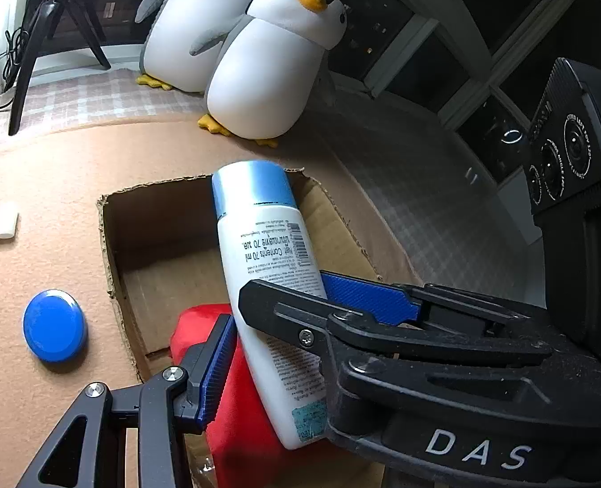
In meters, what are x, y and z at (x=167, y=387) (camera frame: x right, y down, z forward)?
(-0.038, 0.041, 0.064)

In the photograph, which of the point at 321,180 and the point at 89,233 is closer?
the point at 89,233

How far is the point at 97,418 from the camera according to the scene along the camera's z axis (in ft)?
0.152

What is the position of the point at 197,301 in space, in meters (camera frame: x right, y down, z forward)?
(-0.075, 0.042, 0.190)

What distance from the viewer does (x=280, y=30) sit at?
0.211 m

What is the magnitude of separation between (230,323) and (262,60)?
0.821 ft

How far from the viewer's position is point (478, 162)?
116.5 cm

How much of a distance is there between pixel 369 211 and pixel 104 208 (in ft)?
1.048

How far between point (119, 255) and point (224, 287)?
0.281ft

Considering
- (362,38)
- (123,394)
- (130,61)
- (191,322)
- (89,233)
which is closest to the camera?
(123,394)

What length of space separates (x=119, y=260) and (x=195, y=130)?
195mm

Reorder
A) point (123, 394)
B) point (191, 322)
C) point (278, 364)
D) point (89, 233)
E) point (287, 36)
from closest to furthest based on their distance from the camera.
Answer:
point (123, 394) < point (278, 364) < point (191, 322) < point (89, 233) < point (287, 36)

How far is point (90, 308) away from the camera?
14.8 centimetres

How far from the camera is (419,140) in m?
0.747

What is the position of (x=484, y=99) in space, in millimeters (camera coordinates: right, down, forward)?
(959, -744, 1036)

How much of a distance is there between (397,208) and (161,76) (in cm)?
41.1

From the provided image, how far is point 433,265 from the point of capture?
1.286 ft

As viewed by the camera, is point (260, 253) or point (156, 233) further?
point (156, 233)

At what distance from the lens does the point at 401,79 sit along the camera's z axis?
2.635 ft

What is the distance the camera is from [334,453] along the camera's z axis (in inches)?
4.99

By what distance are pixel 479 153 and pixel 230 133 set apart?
137.9 cm

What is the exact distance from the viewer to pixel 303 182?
0.235m

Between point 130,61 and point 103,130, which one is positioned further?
point 130,61
